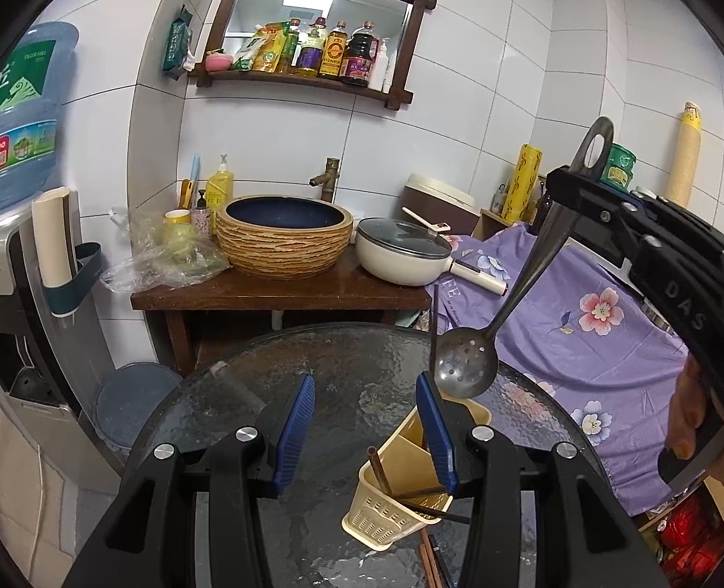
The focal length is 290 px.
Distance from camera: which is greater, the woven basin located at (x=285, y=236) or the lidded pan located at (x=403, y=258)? the lidded pan
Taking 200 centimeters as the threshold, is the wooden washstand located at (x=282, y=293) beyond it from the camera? no
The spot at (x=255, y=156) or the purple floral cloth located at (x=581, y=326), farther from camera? the spot at (x=255, y=156)
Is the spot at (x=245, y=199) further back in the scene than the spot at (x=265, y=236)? yes
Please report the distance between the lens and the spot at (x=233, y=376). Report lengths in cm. 43.1 centimeters
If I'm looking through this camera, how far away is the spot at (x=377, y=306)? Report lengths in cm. 76.5 centimeters
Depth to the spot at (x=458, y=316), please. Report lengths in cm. 81.6 centimeters
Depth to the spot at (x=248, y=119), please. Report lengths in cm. 80.5 centimeters
